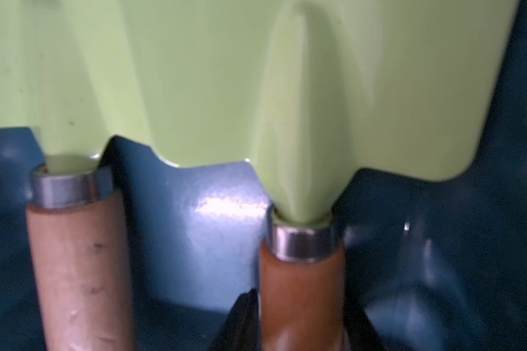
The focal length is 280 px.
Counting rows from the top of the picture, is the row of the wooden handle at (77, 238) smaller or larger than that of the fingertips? The row number is smaller for the wooden handle at (77, 238).
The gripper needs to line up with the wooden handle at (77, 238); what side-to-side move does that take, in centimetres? The lateral offset of the wooden handle at (77, 238) from the gripper fingertips is 5.9 cm left.
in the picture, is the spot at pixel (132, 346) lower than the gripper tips Yes.
